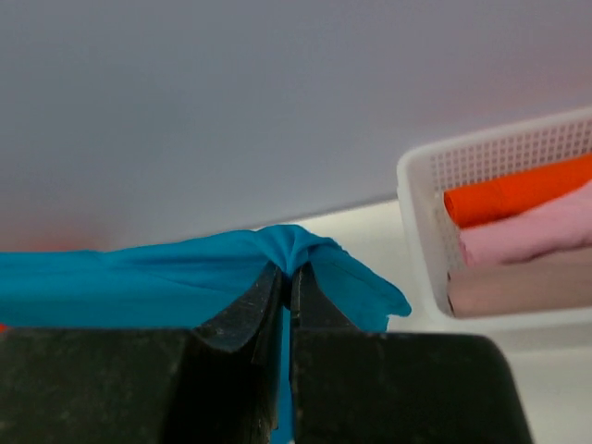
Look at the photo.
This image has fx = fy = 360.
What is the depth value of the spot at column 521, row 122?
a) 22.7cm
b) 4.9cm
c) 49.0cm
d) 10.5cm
c
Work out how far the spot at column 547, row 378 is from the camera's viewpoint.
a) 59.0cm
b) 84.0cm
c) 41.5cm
c
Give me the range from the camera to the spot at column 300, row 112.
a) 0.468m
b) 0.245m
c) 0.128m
a
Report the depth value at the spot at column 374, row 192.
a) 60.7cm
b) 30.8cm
a
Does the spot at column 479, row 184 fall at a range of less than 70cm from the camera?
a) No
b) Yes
b
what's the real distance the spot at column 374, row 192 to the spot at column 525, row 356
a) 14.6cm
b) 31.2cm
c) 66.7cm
b
